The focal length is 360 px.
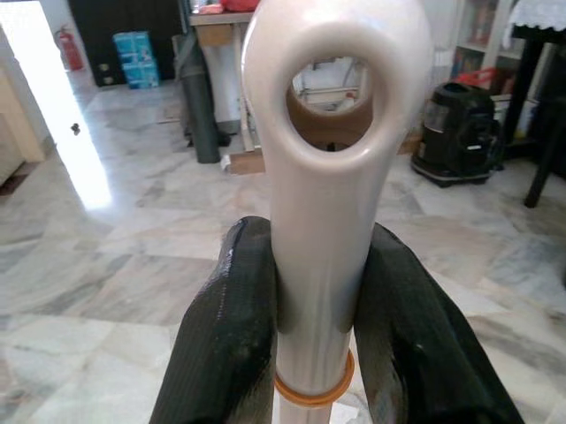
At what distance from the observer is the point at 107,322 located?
3.305 ft

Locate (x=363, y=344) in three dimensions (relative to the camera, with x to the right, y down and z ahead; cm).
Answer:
(1.6, 2.8, 7.7)

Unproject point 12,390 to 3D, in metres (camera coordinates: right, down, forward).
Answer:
(-0.663, 0.431, 0.861)

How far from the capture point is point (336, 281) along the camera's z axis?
74 millimetres

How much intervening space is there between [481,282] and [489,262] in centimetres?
10.7

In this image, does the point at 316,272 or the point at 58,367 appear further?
the point at 58,367

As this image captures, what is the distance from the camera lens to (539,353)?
0.893 metres

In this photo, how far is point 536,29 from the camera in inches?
51.85

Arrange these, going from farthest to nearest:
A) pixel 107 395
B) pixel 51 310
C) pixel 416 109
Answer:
1. pixel 51 310
2. pixel 107 395
3. pixel 416 109

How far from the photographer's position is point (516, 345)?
0.912 metres

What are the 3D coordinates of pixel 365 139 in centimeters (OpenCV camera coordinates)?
(1.3, -1.2, 6.2)

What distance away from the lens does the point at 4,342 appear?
96.7cm

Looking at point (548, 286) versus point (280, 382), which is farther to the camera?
point (548, 286)

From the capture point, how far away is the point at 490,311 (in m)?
1.001

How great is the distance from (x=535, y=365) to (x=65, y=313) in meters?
1.258

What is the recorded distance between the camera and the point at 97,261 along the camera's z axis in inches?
48.58

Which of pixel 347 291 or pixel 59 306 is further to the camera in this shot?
pixel 59 306

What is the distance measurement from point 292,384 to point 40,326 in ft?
3.860

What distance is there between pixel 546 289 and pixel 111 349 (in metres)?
1.235

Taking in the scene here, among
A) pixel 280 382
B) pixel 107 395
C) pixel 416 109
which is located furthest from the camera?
pixel 107 395

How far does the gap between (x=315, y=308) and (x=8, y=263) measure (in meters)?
1.527

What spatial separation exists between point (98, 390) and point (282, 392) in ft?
3.116

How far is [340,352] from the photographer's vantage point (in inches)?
3.65
